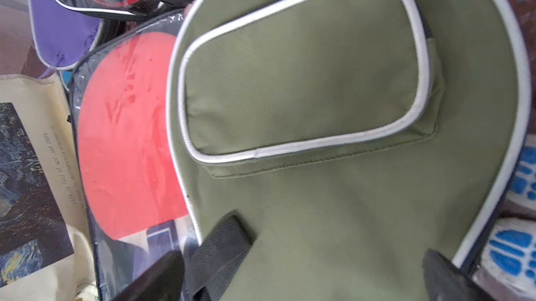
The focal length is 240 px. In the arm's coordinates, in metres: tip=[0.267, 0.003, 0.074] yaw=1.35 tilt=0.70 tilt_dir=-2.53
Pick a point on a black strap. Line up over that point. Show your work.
Black strap: pixel (220, 261)
Spot straight below the gripper: (334, 232)
Offset right in the picture ≈ -0.063 m
Offset up in the picture ≈ -0.025 m
Picture right, in the arm's axes = (cos(yaw), sin(yaw)) = (cos(1.35), sin(1.35)) = (0.219, 0.976)
Picture up, in the arm's axes = (-sin(yaw), cos(yaw)) = (-0.976, 0.219)
Move = offset right × picture right + offset up × picture up = -0.063 × (0.219, 0.976) + (-0.025) × (-0.976, 0.219) = (0.011, -0.067) m
New position = tip + move = (0.267, 0.003) + (0.011, -0.067) = (0.278, -0.064) m
Length of the move = √(0.011² + (-0.067)²) = 0.068 m
Lined up to begin with (within 0.02 m)? 0.068 ≥ 0.02, so no
